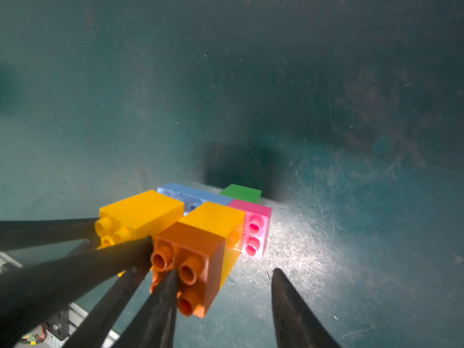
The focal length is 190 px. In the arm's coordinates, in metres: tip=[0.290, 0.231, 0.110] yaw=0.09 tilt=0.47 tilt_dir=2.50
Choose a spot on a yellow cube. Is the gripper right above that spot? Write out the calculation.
Yellow cube: pixel (133, 219)
Spot straight below the gripper: (219, 282)
Offset right in the picture ≈ -0.046 m
Offset up in the picture ≈ 0.025 m
Picture right, in the arm's axes = (cos(yaw), sin(yaw)) = (cos(0.09), sin(0.09)) = (0.996, 0.090)
Picture up, in the arm's axes = (-sin(yaw), cos(yaw)) = (-0.090, 0.996)
Move = offset right × picture right + offset up × picture up = -0.046 × (0.996, 0.090) + 0.025 × (-0.090, 0.996) = (-0.048, 0.021) m
Target = tip + move = (0.290, 0.231) + (-0.048, 0.021) = (0.242, 0.252) m
Length of the move = √((-0.048)² + 0.021²) = 0.052 m
Lined up (within 0.02 m)? 0.052 ≥ 0.02, so no
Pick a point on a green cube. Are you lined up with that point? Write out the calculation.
Green cube: pixel (235, 191)
Spot straight below the gripper: (219, 282)
Offset right in the picture ≈ -0.015 m, ignoring height (the point only appears right of the landing spot because of the viewpoint)
Offset up in the picture ≈ 0.022 m
Picture right, in the arm's axes = (cos(yaw), sin(yaw)) = (cos(0.09), sin(0.09)) = (0.996, 0.090)
Picture up, in the arm's axes = (-sin(yaw), cos(yaw)) = (-0.090, 0.996)
Move = offset right × picture right + offset up × picture up = -0.015 × (0.996, 0.090) + 0.022 × (-0.090, 0.996) = (-0.017, 0.021) m
Target = tip + move = (0.290, 0.231) + (-0.017, 0.021) = (0.273, 0.252) m
Length of the move = √((-0.017)² + 0.021²) = 0.027 m
Lined up (within 0.02 m)? 0.027 ≥ 0.02, so no
